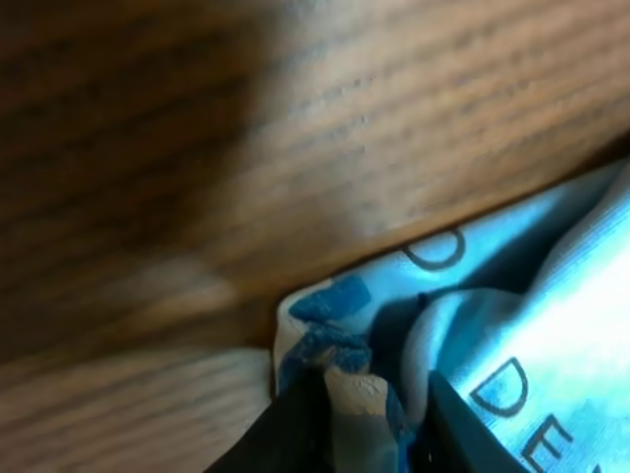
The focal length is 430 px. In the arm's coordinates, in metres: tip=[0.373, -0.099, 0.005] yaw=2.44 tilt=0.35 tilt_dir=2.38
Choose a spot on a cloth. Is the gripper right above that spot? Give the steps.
Cloth: pixel (596, 308)
Where the gripper would land: (370, 387)
Offset right in the picture ≈ 0.064 m
Offset up in the picture ≈ 0.005 m
Picture right, in the arm's axes = (cos(yaw), sin(yaw)) = (cos(2.44), sin(2.44)) = (-0.764, 0.645)
Picture up, in the arm's axes = (-sin(yaw), cos(yaw)) = (-0.645, -0.764)
Move = offset right × picture right + offset up × picture up = 0.064 × (-0.764, 0.645) + 0.005 × (-0.645, -0.764) = (-0.052, 0.037) m
New position = tip + move = (0.373, -0.099) + (-0.052, 0.037) = (0.321, -0.062) m
Distance to move = √((-0.052)² + 0.037²) = 0.064 m
Lined up (within 0.02 m)? 0.064 ≥ 0.02, so no
